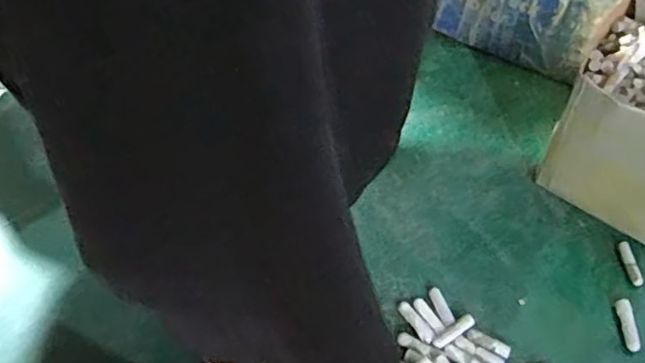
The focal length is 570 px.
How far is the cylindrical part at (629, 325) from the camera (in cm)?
40.2
